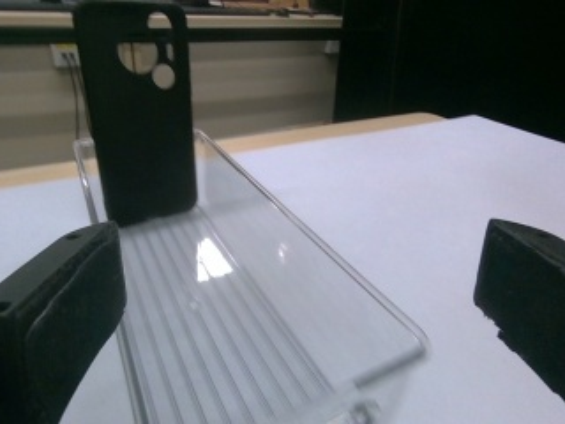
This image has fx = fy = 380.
[INFO] distance from camera to the ribbed tray at column 241, row 310 (meters): 0.248
[INFO] straight-line distance the phone case at column 136, row 110 to the ribbed tray at column 241, row 310 (meters): 0.164
[INFO] depth at the phone case at column 136, row 110 (meters): 0.279
[INFO] the surface at column 350, row 87 to the surface at column 401, row 276 straight line (meters): 1.351
[INFO] more distant: the surface at column 350, row 87 or the surface at column 128, row 159: surface at column 350, row 87
[INFO] true distance the surface at column 408, row 69 to the surface at column 537, row 68 (meters): 0.496
